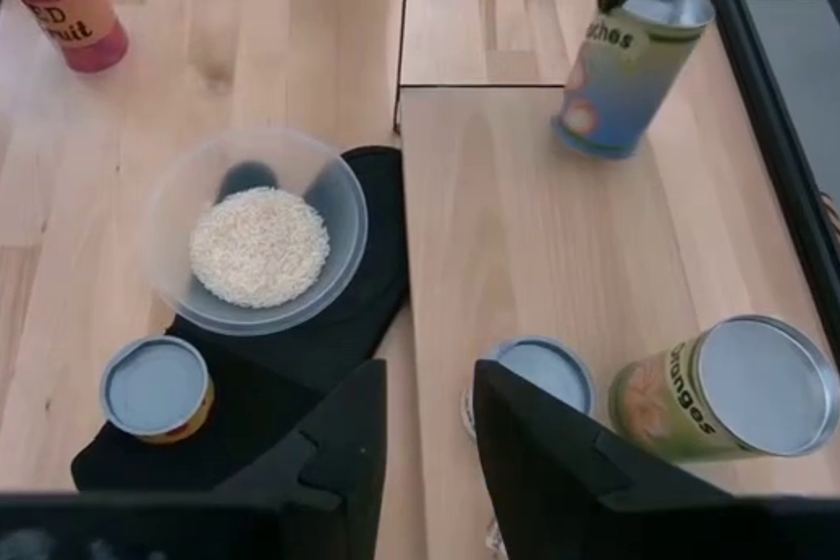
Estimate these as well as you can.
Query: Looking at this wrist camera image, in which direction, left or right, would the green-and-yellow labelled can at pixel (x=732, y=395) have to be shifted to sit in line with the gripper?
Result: left
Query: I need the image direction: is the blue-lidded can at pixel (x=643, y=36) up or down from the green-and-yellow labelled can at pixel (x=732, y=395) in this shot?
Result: up
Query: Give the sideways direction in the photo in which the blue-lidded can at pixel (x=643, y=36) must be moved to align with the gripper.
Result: left
